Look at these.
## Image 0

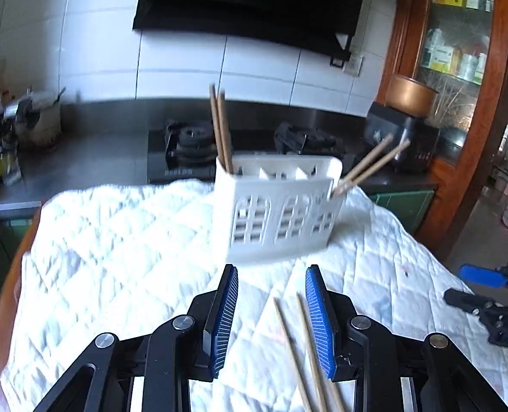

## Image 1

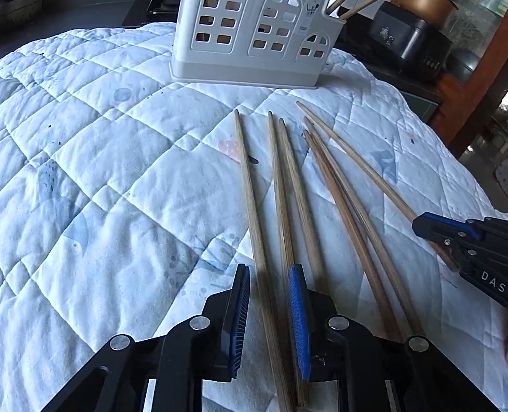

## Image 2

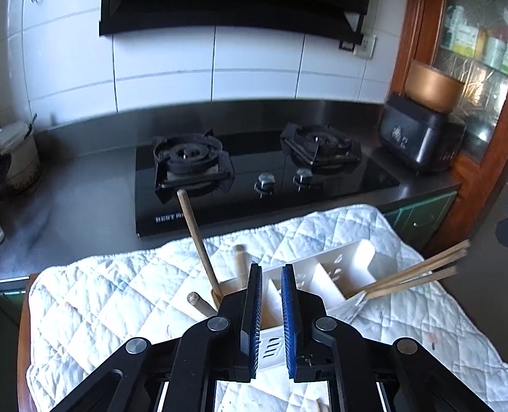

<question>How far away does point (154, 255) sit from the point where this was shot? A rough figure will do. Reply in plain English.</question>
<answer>Close to 44 cm.</answer>
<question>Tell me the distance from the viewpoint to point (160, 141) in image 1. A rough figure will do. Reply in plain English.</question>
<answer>I'd estimate 19 cm.</answer>
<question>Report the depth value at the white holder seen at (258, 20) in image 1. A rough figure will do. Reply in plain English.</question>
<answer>It's roughly 22 cm from the lens.</answer>
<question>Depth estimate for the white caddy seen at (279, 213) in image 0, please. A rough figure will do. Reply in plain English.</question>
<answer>Approximately 34 cm.</answer>
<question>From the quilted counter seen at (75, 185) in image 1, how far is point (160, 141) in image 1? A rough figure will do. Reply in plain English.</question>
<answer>Estimated: 7 cm.</answer>
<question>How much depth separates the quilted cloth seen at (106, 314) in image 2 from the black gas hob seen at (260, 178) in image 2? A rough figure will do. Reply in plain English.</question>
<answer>That's about 31 cm.</answer>
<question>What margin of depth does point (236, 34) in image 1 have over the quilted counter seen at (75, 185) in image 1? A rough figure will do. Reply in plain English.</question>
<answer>My estimate is 9 cm.</answer>
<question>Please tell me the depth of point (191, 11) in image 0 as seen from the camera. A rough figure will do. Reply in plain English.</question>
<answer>I'd estimate 72 cm.</answer>
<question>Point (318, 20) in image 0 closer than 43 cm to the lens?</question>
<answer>no</answer>
